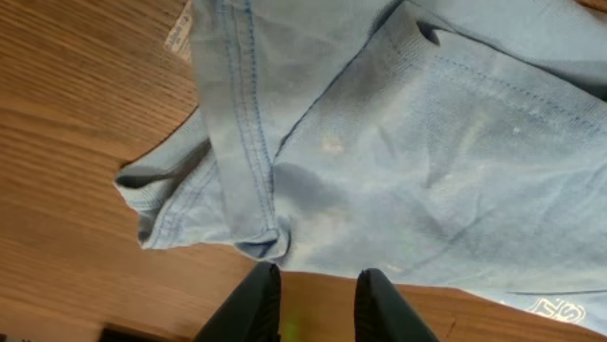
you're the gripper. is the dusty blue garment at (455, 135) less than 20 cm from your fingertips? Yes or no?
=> yes
